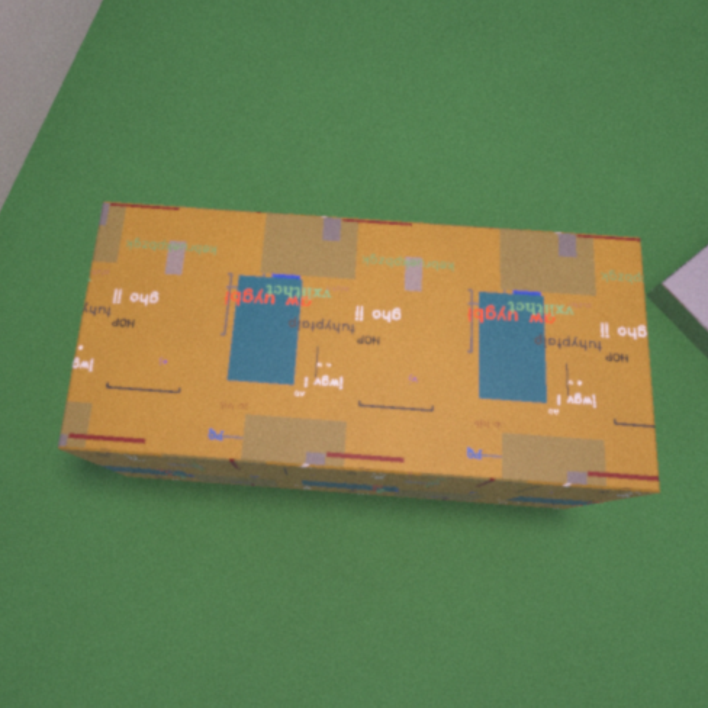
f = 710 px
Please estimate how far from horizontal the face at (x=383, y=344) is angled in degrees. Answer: approx. 0°
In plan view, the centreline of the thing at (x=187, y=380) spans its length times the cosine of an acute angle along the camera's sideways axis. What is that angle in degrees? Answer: approx. 3°
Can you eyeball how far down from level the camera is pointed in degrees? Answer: approx. 74°
